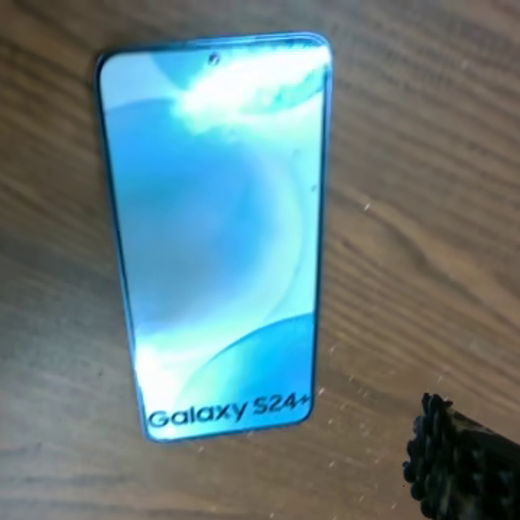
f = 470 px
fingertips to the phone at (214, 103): 10.1 cm.
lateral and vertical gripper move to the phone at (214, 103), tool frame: 0.6 cm right, then 5.1 cm up.
